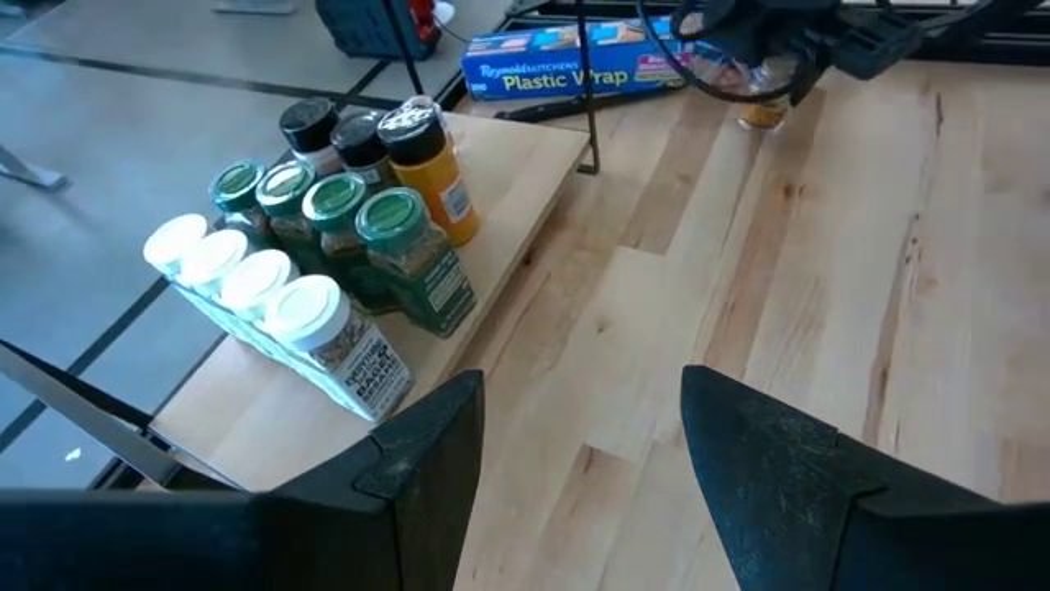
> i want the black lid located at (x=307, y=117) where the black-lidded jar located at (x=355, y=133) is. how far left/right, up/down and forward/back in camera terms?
4.2 cm right, 1.7 cm down and 1.4 cm back
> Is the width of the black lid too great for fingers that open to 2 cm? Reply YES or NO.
YES
